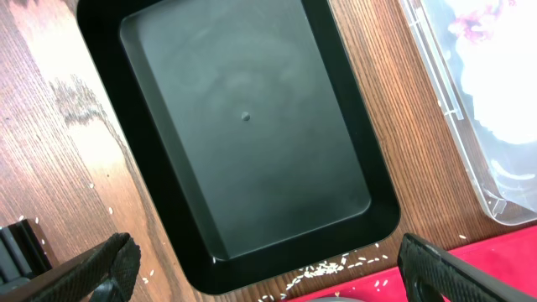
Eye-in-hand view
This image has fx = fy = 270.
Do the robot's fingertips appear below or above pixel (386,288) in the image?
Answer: Above
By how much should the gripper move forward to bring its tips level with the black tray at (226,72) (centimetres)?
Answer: 18.8
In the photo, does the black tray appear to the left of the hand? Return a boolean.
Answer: True
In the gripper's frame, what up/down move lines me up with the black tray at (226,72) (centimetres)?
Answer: up: 2.7
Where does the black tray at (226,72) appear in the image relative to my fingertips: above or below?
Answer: Above
